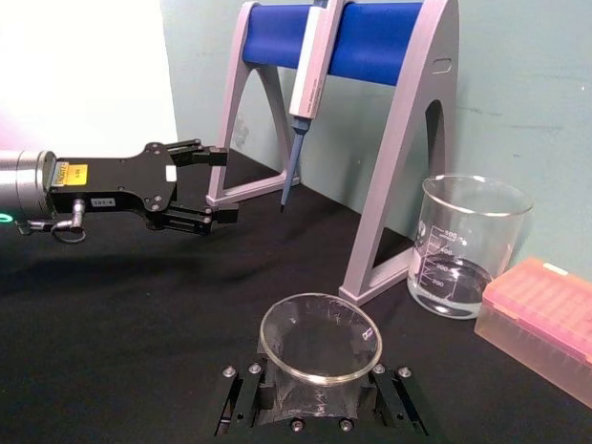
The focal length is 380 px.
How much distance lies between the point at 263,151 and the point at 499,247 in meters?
0.500

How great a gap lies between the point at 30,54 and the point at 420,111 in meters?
0.880

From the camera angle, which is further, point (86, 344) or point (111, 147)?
point (111, 147)

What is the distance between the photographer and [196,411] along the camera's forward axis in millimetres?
269

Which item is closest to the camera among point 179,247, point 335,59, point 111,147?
point 335,59

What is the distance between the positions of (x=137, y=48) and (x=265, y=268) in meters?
0.778

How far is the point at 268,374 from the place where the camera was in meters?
0.139

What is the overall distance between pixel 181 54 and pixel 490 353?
0.891m

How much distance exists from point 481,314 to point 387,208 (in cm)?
12.7

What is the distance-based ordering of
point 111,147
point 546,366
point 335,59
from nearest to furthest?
1. point 546,366
2. point 335,59
3. point 111,147

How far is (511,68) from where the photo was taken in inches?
13.62

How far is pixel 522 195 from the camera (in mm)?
336

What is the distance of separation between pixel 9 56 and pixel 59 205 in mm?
721

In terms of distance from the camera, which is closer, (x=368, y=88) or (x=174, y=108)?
(x=368, y=88)

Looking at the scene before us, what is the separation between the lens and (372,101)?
19.09 inches

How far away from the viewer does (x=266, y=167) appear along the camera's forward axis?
719mm

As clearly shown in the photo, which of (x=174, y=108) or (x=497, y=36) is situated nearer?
(x=497, y=36)

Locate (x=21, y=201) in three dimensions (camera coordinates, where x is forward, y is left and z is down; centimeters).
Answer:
(28.4, 20.9, -1.5)

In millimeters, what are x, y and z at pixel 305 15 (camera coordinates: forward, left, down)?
(402, -10, -222)

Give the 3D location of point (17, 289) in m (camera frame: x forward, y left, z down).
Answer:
(0.383, 0.286, 0.070)

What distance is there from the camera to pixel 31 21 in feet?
2.579

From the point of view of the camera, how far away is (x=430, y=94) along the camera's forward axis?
1.040ft

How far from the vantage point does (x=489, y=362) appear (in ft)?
1.035
